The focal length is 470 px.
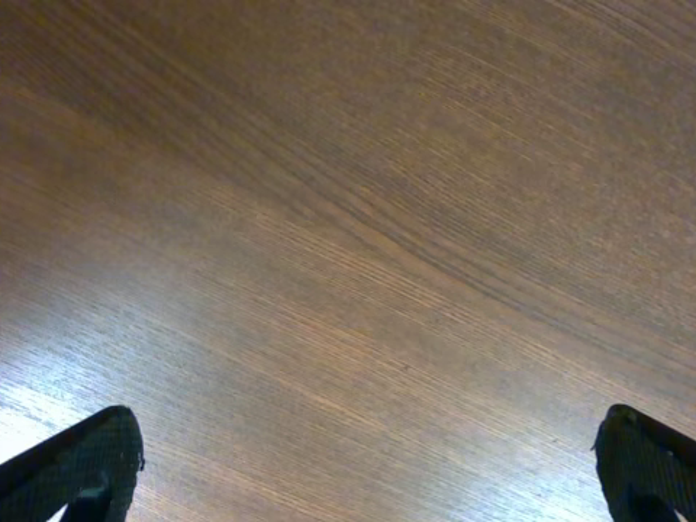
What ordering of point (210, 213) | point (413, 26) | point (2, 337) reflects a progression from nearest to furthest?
point (413, 26) → point (210, 213) → point (2, 337)

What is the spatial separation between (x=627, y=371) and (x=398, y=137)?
20.1 cm

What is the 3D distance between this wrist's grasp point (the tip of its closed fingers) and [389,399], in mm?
209

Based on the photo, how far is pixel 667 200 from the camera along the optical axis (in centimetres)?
26.4

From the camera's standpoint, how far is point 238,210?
0.938ft

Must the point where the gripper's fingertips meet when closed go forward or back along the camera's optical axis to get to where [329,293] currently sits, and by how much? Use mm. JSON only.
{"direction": "forward", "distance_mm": 194}

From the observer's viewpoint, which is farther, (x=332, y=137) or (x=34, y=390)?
(x=34, y=390)

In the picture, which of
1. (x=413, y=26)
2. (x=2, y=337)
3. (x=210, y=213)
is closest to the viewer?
(x=413, y=26)

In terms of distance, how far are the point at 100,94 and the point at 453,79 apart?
0.673ft

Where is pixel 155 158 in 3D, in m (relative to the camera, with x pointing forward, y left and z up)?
(0.285, 0.114, 0.061)

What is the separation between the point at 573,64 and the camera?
0.258 metres

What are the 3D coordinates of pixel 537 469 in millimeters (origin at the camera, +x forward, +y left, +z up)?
(295, -122, -134)

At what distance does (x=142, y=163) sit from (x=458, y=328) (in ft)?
0.703

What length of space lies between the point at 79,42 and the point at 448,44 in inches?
8.38

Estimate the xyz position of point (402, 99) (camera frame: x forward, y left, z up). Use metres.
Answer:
(0.268, -0.031, 0.093)

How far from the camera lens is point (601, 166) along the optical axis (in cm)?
26.4

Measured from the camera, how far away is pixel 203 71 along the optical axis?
27.6cm

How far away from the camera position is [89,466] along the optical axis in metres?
0.081

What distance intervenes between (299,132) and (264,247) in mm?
71

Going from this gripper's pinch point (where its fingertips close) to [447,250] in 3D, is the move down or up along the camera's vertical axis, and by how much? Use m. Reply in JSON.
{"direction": "up", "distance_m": 0.040}

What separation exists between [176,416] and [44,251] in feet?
0.432

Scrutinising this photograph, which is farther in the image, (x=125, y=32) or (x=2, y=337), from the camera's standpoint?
(x=2, y=337)

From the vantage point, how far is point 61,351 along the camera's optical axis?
0.309 metres

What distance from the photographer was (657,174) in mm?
262

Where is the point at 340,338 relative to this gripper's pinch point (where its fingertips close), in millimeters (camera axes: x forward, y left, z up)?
(198, 9, -14)

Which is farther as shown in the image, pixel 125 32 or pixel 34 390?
pixel 34 390

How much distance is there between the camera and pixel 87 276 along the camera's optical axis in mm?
300
